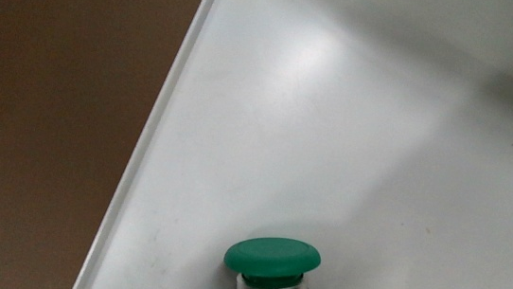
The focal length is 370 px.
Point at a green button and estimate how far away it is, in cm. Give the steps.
Pixel: (270, 262)
Opposite edges: (225, 263), (319, 263)
Span in the image = 319 - 225 = 94 px
Physical span ≈ 3.5 cm
Depth = focal length · physical span / span in the image = 370 · 3.5 / 94 = 13.8 cm
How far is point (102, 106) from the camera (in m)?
0.165
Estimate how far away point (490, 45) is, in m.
0.153
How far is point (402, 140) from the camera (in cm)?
16.8
